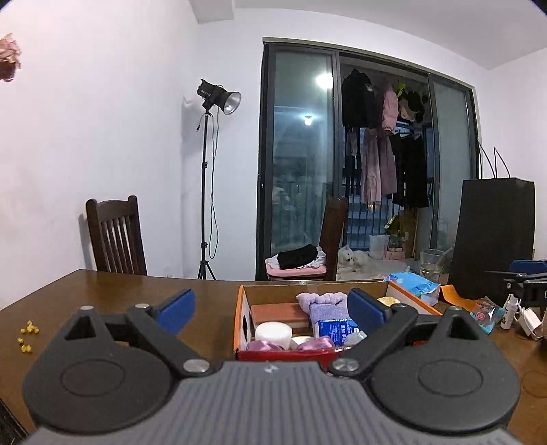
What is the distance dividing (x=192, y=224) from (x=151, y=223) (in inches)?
21.68

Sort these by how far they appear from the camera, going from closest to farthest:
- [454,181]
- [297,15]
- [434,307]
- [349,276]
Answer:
[434,307] < [297,15] < [454,181] < [349,276]

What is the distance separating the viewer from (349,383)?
52mm

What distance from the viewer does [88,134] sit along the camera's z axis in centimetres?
68.4

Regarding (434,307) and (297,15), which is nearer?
(434,307)

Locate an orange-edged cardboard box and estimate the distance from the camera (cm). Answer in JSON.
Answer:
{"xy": [239, 310], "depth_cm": 37.9}

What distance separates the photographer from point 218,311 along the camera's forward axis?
511 mm

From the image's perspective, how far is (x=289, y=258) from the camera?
178.7 cm

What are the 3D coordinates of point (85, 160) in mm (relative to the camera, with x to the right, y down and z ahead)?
(-657, -241, 696)

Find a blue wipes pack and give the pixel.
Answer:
[415,286]

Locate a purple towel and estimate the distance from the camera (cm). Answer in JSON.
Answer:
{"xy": [323, 310], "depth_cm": 41.4}

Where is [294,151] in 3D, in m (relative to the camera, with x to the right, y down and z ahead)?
(0.179, -0.640, 2.046)

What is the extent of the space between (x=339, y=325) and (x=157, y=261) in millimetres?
1353

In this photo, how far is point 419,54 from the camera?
1.775 metres

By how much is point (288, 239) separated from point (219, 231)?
1.974ft

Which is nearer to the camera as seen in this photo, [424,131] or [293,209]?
[293,209]

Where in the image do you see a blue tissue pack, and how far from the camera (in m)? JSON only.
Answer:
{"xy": [337, 330], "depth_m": 0.353}

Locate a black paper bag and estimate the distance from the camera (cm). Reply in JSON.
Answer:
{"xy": [492, 236], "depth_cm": 45.8}

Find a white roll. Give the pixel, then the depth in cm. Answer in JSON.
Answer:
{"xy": [274, 334], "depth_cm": 37.4}

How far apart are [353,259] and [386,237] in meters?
0.833

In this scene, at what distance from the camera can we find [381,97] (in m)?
2.410

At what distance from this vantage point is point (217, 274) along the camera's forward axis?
196.2cm

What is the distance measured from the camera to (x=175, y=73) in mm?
1429
